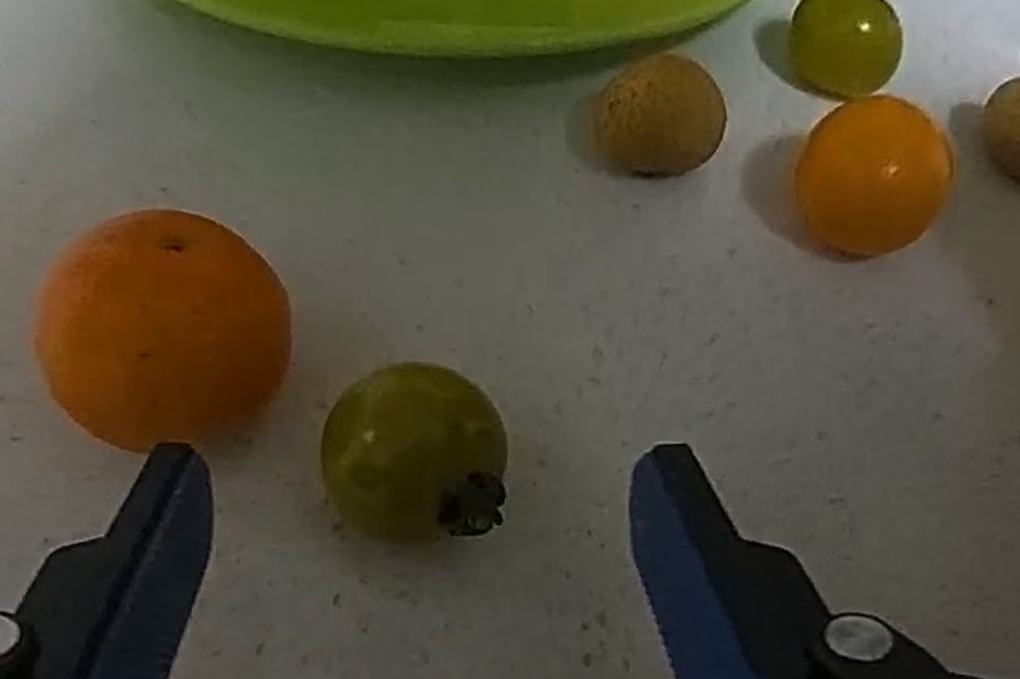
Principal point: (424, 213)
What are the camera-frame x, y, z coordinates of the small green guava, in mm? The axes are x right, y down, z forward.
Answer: (-1, 32, 130)
